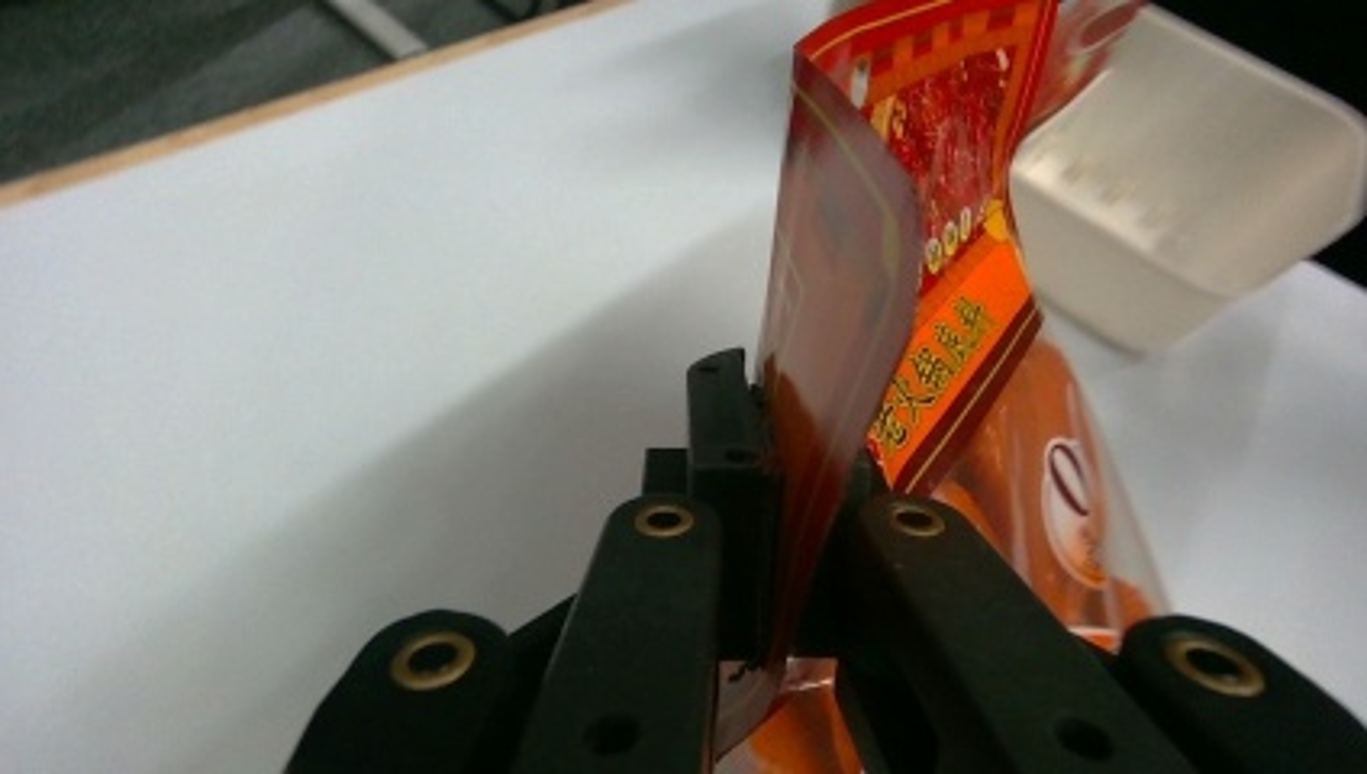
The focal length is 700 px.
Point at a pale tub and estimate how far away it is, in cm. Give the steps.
Pixel: (1194, 178)
Edge pixels: (1070, 318), (1285, 73)
Span in pixels = √((1285 - 1070)² + (318 - 73)²) = 326 px
Real span ≈ 16.0 cm
Distance = focal length × real span / span in pixels = 700 × 16.0 / 326 = 34.4 cm
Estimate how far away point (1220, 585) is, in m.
0.26
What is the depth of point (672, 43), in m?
0.41
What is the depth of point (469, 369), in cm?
24.4
